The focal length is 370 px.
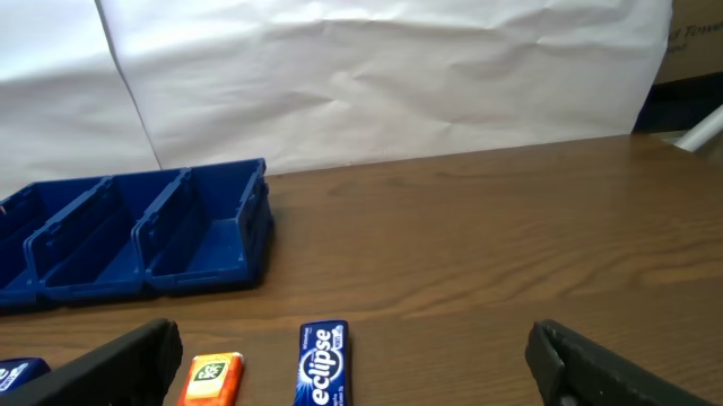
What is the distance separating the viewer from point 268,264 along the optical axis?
41.1 centimetres

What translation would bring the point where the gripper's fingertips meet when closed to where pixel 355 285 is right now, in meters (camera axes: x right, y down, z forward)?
(-0.004, 0.048, 0.269)

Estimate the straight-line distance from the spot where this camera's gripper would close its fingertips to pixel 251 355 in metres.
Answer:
0.242

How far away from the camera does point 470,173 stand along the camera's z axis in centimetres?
56.1

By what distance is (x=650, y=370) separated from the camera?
10.30 inches

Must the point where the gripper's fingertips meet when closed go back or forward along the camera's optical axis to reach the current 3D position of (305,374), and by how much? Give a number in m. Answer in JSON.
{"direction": "forward", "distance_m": 0.160}

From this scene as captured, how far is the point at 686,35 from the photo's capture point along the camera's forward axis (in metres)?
0.599

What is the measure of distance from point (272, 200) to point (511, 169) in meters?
0.360

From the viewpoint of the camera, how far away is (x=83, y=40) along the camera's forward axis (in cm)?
49.8

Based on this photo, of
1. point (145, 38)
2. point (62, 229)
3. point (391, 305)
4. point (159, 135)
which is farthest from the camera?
point (159, 135)

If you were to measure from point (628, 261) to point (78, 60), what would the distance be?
2.350 feet

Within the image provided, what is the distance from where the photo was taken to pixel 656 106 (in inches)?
28.02

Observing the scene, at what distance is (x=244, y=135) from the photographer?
58.1cm

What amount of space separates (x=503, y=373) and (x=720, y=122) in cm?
76.3

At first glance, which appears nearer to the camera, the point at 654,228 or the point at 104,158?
the point at 654,228

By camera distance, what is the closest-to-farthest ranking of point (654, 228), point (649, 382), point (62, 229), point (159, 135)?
point (649, 382), point (62, 229), point (654, 228), point (159, 135)

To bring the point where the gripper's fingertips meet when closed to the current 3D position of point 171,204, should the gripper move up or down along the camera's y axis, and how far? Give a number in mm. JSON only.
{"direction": "up", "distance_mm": 33}

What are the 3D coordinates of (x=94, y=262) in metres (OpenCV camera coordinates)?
(-0.294, 0.062, 0.407)

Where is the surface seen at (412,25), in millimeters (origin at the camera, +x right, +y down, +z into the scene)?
(76, -257, 522)

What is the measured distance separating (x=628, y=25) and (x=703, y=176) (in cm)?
24.1

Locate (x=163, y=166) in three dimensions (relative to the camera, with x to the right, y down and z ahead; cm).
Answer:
(-31.7, -6.5, 59.5)

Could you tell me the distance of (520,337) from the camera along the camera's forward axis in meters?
0.295

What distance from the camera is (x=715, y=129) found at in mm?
695

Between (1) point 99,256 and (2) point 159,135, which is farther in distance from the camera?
(2) point 159,135

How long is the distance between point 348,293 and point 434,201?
0.201m

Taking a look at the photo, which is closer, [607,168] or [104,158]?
[607,168]

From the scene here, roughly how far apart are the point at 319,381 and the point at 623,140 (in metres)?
0.639
